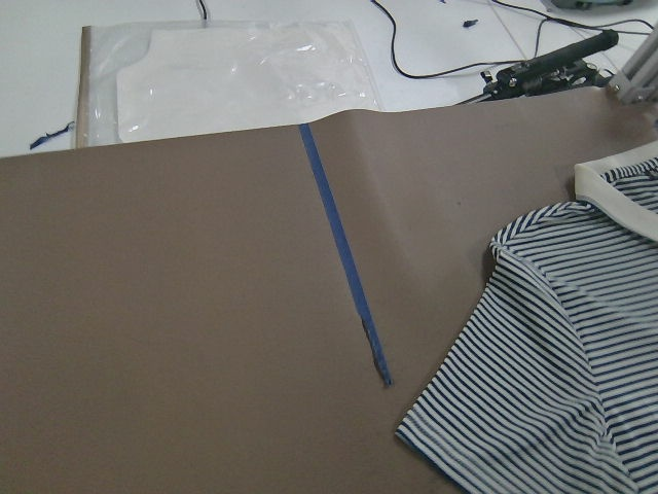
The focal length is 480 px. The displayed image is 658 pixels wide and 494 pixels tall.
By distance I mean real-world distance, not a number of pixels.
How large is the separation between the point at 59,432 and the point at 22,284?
0.374 ft

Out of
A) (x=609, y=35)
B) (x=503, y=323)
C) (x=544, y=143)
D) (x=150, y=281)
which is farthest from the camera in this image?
(x=609, y=35)

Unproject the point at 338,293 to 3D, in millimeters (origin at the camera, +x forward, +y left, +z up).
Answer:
(382, -7, -35)

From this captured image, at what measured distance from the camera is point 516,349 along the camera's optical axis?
382 millimetres

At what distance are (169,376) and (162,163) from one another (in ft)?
0.614

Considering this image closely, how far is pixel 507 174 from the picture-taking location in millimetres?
470

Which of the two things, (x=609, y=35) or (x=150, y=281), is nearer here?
(x=150, y=281)

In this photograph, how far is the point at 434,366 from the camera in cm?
36.5

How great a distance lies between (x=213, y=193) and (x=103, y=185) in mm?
90

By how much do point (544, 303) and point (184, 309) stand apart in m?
0.284

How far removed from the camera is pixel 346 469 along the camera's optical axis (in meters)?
0.321

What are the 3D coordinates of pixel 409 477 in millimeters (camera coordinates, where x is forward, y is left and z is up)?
(325, -54, -154)

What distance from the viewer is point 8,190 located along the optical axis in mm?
384

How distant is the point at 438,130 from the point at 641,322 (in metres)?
0.253

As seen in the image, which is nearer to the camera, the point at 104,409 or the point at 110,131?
the point at 104,409

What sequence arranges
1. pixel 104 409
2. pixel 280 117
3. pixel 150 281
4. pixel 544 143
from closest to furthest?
pixel 104 409, pixel 150 281, pixel 544 143, pixel 280 117

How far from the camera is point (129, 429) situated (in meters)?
0.314

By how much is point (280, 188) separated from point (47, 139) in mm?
300

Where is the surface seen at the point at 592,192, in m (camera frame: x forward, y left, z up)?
(0.451, -0.248, 0.054)

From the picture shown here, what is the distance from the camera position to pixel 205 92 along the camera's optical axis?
23.47 inches

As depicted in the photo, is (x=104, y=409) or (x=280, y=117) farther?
(x=280, y=117)

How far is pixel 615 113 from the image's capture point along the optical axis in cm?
53.4

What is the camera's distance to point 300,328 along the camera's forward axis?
0.364m
